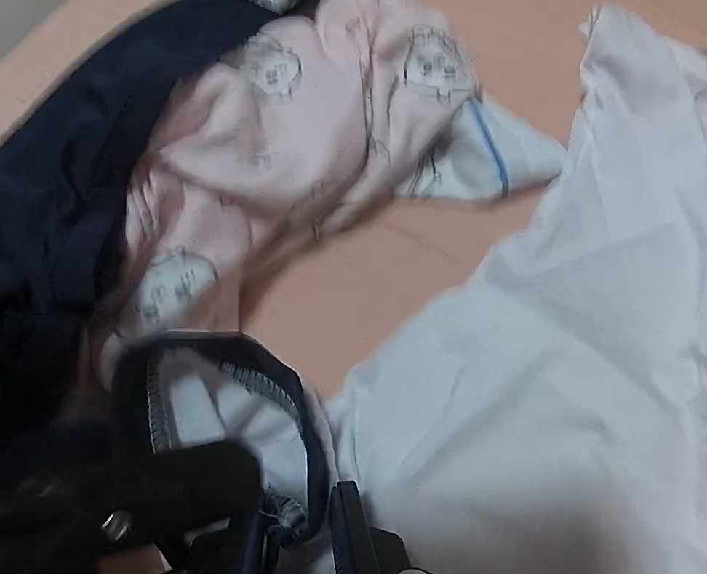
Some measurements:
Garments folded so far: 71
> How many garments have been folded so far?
So far, 71 garments have been folded.
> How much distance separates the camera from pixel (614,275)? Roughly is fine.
~15 centimetres.
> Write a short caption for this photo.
A black gripper reaches toward rumpled clothes on a flat surface.
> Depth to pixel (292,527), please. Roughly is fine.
~12 centimetres.
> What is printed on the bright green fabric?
The printed fabric is pale pink, not bright green.
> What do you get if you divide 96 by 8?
Dividing 96 by 8 gives 12.
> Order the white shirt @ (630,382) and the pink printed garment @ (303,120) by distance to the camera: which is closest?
The white shirt.
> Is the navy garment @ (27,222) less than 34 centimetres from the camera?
Yes.
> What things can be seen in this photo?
Several pieces of clothing or cloth and a black gripper
